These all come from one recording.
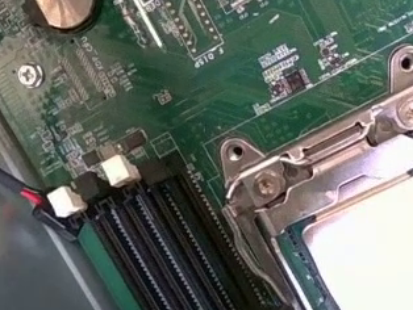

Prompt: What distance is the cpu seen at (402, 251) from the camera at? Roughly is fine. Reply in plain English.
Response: It's roughly 148 millimetres from the lens.

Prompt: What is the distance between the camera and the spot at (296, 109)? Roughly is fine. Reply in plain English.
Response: 156 millimetres, roughly.

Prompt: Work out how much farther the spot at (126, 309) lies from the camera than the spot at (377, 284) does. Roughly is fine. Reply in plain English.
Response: That's about 26 millimetres.

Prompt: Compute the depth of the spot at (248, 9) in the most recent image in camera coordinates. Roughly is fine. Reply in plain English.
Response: I'd say 154 millimetres.

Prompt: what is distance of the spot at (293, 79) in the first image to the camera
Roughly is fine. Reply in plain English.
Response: About 154 millimetres.

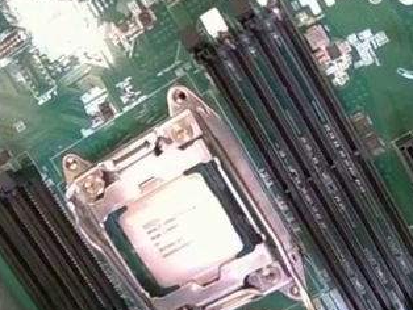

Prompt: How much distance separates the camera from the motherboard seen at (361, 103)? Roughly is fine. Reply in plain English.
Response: About 200 millimetres.

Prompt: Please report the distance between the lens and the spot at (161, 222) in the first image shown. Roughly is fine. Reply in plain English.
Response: The depth is 166 millimetres.

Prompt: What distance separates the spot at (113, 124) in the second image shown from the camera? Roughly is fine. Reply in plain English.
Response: I'd say 221 millimetres.

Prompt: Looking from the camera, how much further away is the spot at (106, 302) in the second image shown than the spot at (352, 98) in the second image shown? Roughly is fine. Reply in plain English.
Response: Roughly 34 millimetres farther from the camera.

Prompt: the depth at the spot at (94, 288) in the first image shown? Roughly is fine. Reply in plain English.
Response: I'd say 175 millimetres.

